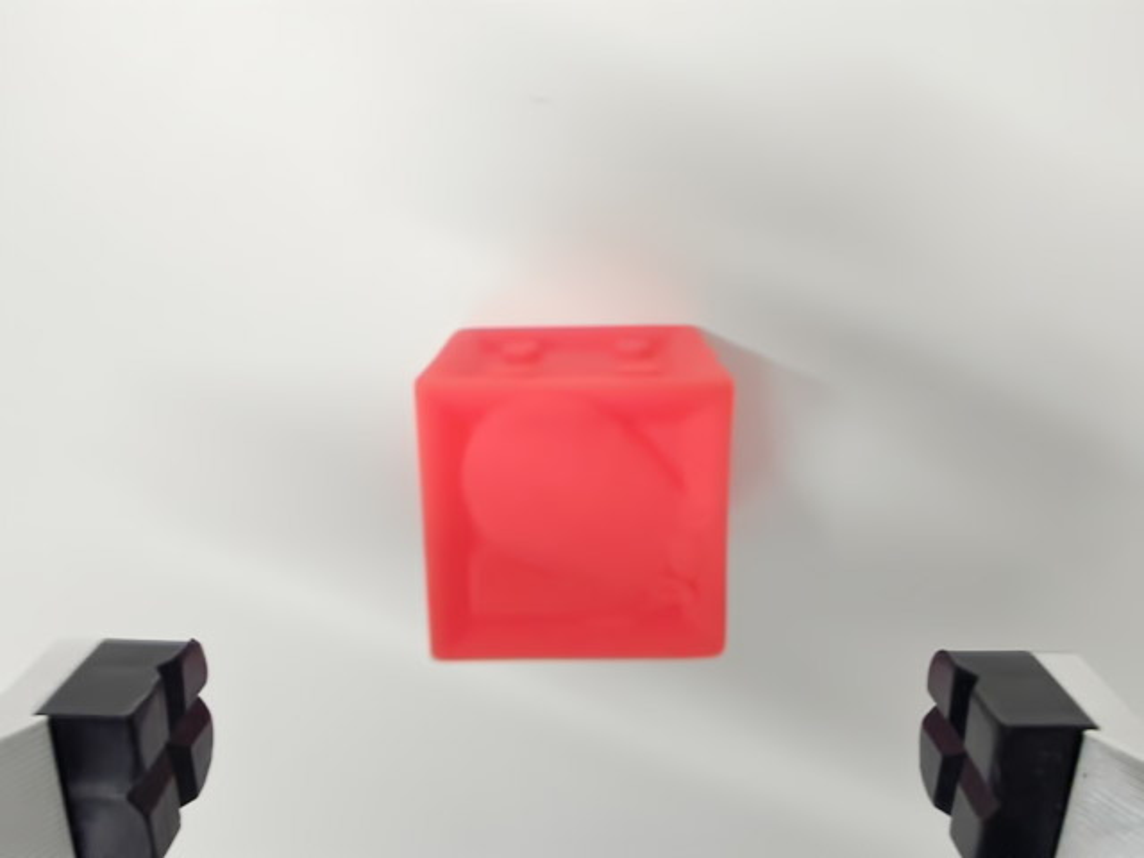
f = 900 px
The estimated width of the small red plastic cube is 0.05 metres.
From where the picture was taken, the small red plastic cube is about 0.15 metres away.
